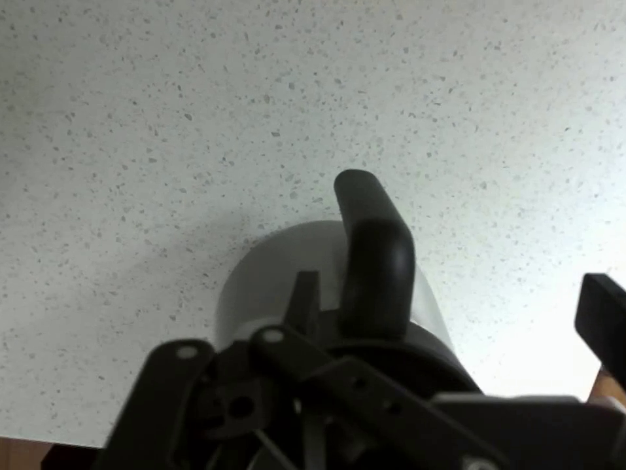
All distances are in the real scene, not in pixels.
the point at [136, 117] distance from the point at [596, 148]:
326 millimetres
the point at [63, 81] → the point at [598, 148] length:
371 millimetres
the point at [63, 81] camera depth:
315 millimetres
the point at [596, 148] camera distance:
343 millimetres
